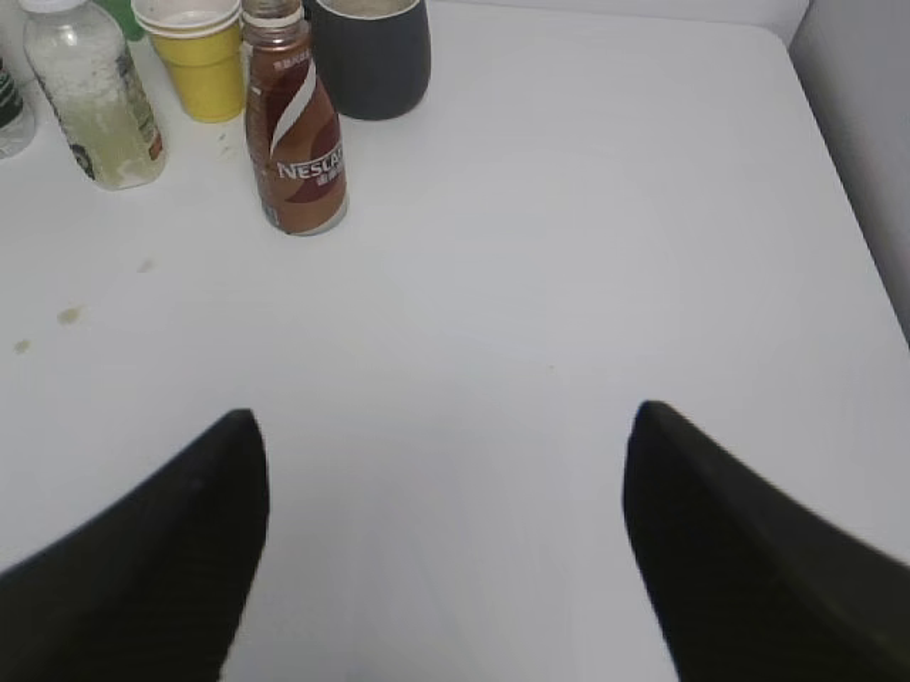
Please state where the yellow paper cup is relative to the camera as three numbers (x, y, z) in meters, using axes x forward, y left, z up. (0.470, 0.172, 0.171)
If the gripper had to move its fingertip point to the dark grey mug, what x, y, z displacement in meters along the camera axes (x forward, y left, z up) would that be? (0.355, 0.058, 0.205)
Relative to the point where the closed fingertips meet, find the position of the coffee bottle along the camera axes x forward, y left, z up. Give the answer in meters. (0.271, 0.090, 0.127)
